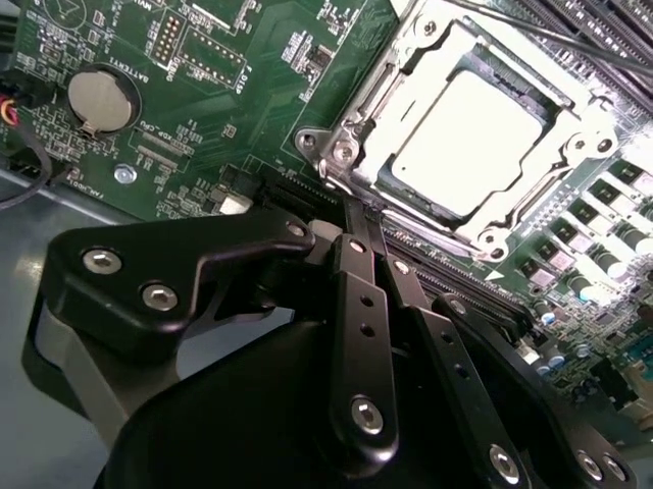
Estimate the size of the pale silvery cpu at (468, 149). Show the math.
Physical span ≈ 4.2 cm
Edge pixels: (432, 200), (507, 96)
Apparent span = √((507 - 432)² + (200 - 96)²) = 128 px
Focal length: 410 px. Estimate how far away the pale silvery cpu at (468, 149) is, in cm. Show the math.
Depth = focal length · physical span / apparent span = 410 · 4.2 / 128 = 13.5 cm
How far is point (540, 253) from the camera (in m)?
0.172
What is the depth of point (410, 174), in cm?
14.5
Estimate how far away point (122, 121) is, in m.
0.135
